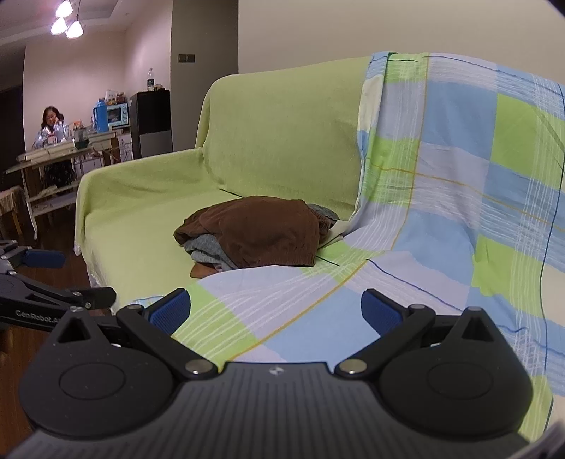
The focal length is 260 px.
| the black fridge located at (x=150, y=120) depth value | 2.127 m |
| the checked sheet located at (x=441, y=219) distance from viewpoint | 0.434 m |
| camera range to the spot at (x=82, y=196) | 0.833 m |
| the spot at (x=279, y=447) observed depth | 0.033 m |
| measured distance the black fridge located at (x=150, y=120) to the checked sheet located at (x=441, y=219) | 2.459 m |
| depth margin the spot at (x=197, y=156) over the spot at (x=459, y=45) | 0.600 m |
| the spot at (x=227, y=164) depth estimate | 0.988 m |
